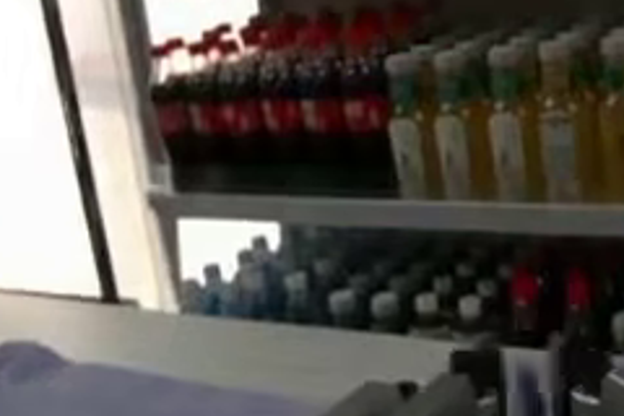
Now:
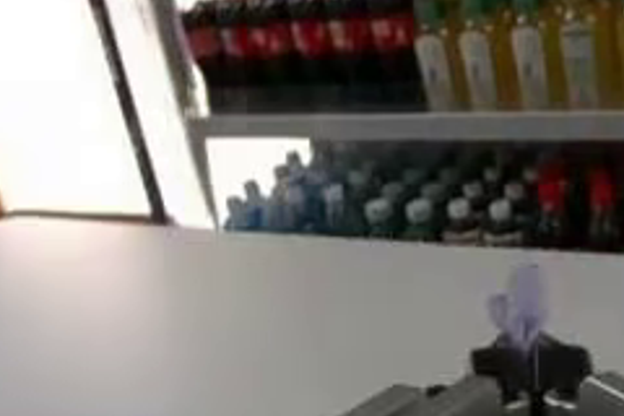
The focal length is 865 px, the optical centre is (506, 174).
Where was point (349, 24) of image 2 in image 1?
[322, 104]
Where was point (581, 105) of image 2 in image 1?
[560, 197]
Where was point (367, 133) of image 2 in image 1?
[338, 219]
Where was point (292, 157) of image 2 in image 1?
[258, 241]
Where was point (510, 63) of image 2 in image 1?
[487, 151]
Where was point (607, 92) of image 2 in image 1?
[587, 184]
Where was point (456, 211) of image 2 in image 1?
[423, 305]
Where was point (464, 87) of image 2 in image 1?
[437, 173]
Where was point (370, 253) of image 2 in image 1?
[304, 345]
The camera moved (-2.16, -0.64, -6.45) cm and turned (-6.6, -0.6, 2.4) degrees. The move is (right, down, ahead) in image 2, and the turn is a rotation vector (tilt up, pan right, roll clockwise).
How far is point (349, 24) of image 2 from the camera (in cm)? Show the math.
Match in image 1: (322, 104)
Lens distortion: small
Without the rotation = (322, 104) rotated by (6.6, 0.6, -2.4) degrees = (324, 10)
Parallax in x = 324 - 349 = -25 px
Pixels from centre = 324 - 506 = -182 px
Depth = (focal length * move right - pixels from centre * move ahead) / parallax = (865 * (-2.16) - (-182) * (-6.45)) / (-25) = (-1868.4 - 1173.9) / (-25) = -3042.3 / (-25) = 121.7 cm
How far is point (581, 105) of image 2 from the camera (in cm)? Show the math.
Match in image 1: (560, 197)
Lens distortion: small
Without the rotation = (560, 197) rotated by (6.6, 0.6, -2.4) degrees = (568, 95)
Parallax in x = 568 - 581 = -13 px
Pixels from centre = 568 - 506 = 62 px
Depth = (focal length * move right - pixels from centre * move ahead) / parallax = (865 * (-2.16) - 62 * (-6.45)) / (-13) = (-1868.4 - (-399.9)) / (-13) = -1468.5 / (-13) = 113.0 cm
